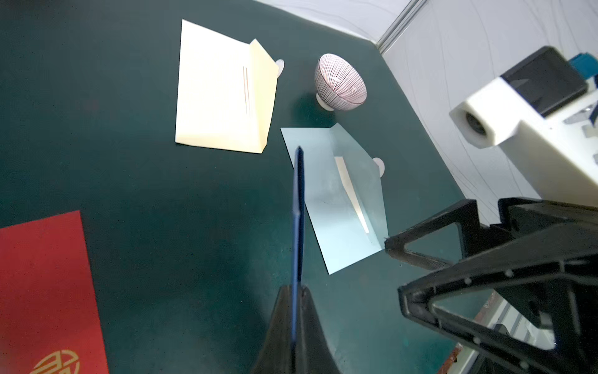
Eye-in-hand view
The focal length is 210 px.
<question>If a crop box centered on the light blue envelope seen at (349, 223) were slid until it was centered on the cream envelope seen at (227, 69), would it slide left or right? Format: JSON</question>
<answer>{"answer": "left"}</answer>
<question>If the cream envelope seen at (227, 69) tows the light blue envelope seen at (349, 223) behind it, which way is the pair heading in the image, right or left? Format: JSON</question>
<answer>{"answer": "left"}</answer>
